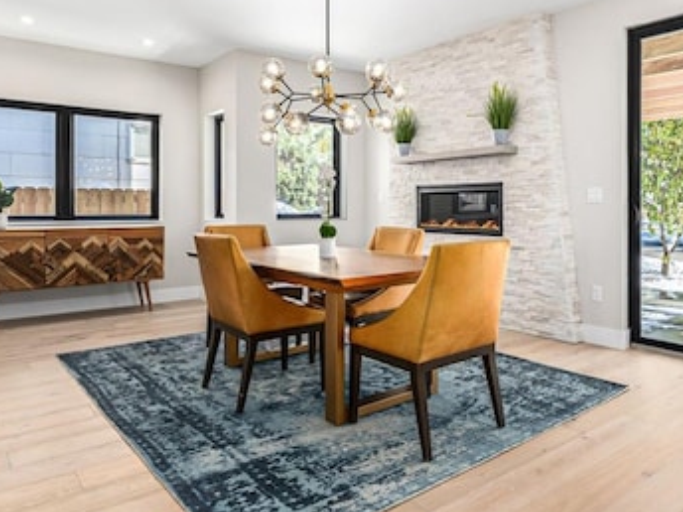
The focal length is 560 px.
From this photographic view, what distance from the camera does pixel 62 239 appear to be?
17.0ft

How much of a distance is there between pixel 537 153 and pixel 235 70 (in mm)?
3077

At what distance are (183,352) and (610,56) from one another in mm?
3754

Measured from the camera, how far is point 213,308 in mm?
3185

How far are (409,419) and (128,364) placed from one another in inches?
80.5

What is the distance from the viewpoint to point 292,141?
20.1 ft

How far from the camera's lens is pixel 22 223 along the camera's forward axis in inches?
220

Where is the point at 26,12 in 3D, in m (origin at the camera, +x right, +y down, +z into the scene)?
(-2.48, -1.96, 4.64)

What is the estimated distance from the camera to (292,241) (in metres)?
6.08

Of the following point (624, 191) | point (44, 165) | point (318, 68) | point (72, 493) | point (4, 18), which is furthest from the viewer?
point (44, 165)

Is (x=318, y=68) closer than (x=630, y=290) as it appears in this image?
Yes

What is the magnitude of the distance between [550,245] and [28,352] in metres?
3.91

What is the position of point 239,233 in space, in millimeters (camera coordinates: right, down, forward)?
(-768, -194, 4459)

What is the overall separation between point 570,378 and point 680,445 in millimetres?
942

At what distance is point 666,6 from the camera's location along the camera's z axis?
351 centimetres

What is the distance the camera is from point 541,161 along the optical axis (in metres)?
4.27

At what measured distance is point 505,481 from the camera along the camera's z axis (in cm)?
212

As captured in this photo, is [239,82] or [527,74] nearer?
[527,74]

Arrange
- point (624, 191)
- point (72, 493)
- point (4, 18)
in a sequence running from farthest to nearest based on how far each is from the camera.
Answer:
1. point (4, 18)
2. point (624, 191)
3. point (72, 493)

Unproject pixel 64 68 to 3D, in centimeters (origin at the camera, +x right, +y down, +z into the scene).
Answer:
(-266, -185, 566)

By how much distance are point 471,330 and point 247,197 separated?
3678 mm

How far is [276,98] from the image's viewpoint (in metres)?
5.78

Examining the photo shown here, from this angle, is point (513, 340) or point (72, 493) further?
point (513, 340)
